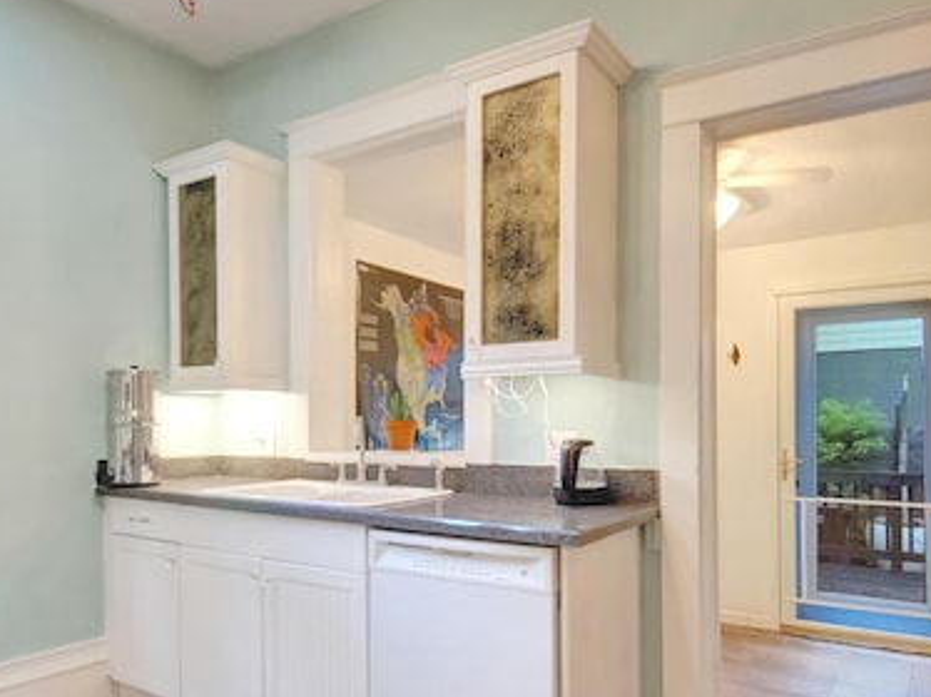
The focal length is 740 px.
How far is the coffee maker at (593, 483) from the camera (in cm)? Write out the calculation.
Endpoints: (582, 438), (582, 506)
Physical size ≈ 21.5 cm
Apparent size = 506 − 438 = 68 px
Distance from the camera = focal length × physical size / apparent size = 740 × 21.5 / 68 = 234.0 cm
